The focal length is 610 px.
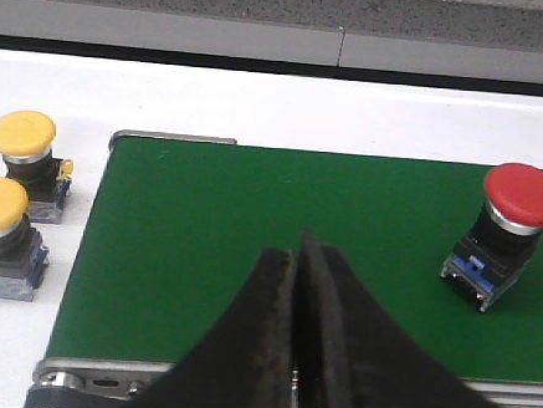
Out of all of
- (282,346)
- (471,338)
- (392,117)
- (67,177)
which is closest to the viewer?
(282,346)

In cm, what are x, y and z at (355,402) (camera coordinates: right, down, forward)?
(0.9, 2.0, 6.5)

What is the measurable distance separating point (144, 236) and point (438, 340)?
0.164 m

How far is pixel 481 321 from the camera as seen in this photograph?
0.326 meters

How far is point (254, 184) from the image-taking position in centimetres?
37.4

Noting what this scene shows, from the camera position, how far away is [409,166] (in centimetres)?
39.5

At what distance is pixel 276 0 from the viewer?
49.9 cm

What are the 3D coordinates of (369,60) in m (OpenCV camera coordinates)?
(0.090, -0.132, 0.553)

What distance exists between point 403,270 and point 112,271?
0.513 feet

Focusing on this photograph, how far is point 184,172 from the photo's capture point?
14.80 inches

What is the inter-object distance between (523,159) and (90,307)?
14.69 inches

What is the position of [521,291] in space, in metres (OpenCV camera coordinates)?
(0.138, 0.048, 0.340)

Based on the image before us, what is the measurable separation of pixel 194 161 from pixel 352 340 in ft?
1.022

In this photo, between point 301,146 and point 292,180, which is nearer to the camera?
point 292,180

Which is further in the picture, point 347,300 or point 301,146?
point 301,146

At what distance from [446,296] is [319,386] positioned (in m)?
0.264

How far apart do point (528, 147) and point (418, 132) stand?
97 mm

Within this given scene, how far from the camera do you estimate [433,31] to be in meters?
0.518

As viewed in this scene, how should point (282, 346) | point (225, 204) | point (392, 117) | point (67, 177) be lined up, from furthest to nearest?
point (392, 117) → point (67, 177) → point (225, 204) → point (282, 346)

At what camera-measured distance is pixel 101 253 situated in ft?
1.095

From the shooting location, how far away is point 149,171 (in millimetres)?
374

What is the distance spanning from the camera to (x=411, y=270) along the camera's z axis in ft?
1.125

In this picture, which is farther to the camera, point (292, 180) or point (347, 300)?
point (292, 180)
